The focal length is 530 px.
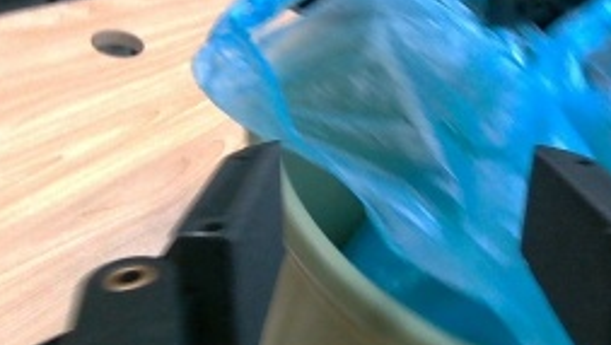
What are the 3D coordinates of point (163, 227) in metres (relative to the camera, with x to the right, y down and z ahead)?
(-0.105, 0.042, 0.404)

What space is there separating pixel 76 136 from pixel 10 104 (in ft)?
0.197

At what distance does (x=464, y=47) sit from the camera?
21.9 cm

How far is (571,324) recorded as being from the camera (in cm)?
8.4

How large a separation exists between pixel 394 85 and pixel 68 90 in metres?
0.366

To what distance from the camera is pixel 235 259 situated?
7.3 centimetres

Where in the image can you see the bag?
(474, 107)

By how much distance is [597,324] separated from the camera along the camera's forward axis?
2.94 inches

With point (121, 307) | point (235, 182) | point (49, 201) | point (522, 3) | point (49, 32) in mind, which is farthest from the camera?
point (49, 32)

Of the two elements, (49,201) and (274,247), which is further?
(49,201)

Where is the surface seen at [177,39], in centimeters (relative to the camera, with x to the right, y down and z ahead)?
(-13.8, -14.5, 58.9)

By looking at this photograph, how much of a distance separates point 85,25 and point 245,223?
21.94 inches

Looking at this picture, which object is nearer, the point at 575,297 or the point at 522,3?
the point at 575,297

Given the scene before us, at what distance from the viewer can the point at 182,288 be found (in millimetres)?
73

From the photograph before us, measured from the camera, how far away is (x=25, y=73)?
486mm

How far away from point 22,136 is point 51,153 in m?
0.029

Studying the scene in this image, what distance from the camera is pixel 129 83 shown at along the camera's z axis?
1.692 feet

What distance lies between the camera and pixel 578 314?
8.1cm
